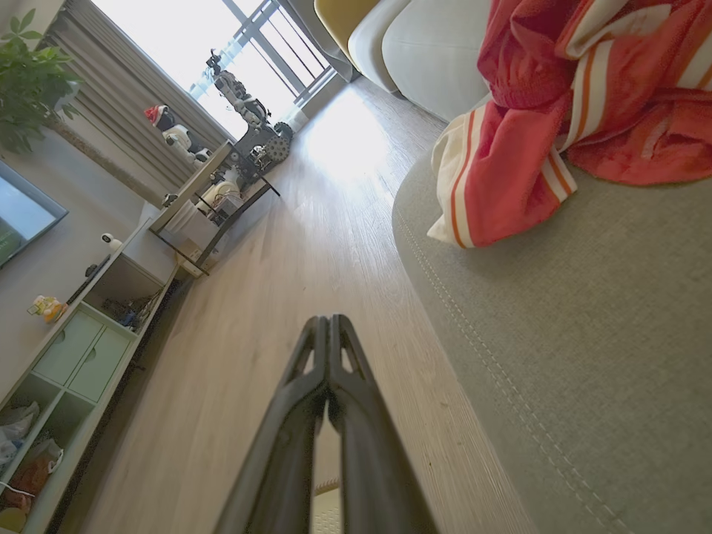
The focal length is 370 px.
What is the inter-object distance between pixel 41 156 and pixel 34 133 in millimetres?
190

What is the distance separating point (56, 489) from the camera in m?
1.244

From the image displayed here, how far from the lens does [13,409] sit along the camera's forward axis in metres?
1.363

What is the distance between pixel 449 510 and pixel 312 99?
3.632m

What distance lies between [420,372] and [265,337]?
67.1 cm

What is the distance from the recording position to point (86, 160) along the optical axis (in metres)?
2.746

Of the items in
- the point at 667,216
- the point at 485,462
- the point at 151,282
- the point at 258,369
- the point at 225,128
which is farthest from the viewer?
the point at 225,128

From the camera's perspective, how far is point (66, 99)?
8.204 ft

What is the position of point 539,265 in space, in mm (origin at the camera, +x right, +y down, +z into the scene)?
(115, -1, 242)

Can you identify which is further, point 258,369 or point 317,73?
point 317,73

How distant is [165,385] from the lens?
5.254ft

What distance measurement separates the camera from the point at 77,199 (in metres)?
2.461

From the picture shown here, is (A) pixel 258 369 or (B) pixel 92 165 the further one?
(B) pixel 92 165

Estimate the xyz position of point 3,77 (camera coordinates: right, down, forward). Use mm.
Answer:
(-2330, -1259, 2169)

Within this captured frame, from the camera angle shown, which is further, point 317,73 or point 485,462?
point 317,73

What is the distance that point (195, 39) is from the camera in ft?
10.553

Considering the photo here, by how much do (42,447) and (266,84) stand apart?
3.323 metres

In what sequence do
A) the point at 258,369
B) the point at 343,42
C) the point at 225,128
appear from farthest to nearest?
the point at 225,128 → the point at 343,42 → the point at 258,369

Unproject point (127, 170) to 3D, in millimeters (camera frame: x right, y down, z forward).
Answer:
(-1823, -774, 2772)

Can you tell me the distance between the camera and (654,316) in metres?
0.179

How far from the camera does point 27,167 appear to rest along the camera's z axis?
89.99 inches

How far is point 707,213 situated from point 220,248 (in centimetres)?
262.9

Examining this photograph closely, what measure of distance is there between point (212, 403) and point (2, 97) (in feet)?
8.806
